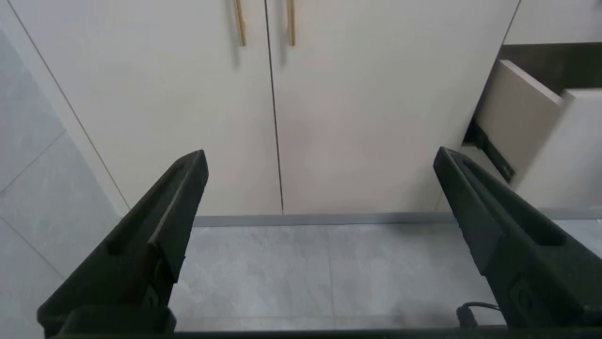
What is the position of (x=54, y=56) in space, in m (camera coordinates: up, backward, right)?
(0.206, -0.540, -0.443)

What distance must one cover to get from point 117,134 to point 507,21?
30.94 inches

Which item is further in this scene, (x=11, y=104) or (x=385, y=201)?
(x=385, y=201)

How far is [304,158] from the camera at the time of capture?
2.375ft

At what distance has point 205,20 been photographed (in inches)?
20.03

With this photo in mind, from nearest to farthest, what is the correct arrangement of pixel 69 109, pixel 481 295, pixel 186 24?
pixel 186 24 → pixel 69 109 → pixel 481 295

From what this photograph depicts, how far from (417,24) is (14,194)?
761 mm

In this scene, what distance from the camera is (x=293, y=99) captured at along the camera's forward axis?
615 mm

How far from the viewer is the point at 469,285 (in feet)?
2.666

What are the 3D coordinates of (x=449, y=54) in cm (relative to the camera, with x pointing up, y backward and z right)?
(21.7, -55.9, 27.2)

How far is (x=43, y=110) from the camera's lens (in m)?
0.588

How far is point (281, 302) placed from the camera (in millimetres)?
794

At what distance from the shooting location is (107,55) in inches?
21.33

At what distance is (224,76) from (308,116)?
0.604 feet

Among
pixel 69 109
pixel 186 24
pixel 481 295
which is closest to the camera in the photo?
pixel 186 24

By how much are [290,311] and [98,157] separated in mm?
591

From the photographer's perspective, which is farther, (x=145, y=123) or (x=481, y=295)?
(x=481, y=295)

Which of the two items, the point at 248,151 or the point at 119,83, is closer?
the point at 119,83

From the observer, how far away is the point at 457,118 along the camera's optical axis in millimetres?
653

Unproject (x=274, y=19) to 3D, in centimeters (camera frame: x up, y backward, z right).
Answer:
(25.7, -51.3, -4.5)

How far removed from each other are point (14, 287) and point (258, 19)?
630 millimetres

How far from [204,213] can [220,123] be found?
11.88 inches

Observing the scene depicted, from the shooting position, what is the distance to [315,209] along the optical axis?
852mm
